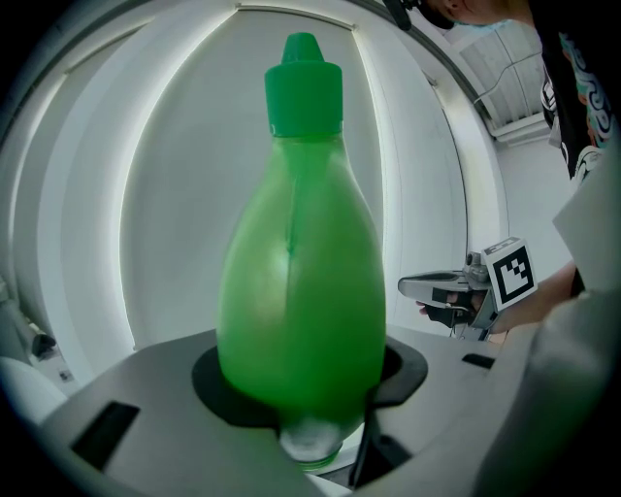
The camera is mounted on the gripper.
Question: Quick one: depth of the surface at 435,198? Measure in centimeters.
Answer: 28.5 cm

Question: Quick one: depth of the surface at 435,250? Measure in centimeters.
Answer: 29.0 cm

Question: Quick one: depth of the surface at 215,179? Measure in centimeters.
Answer: 29.8 cm

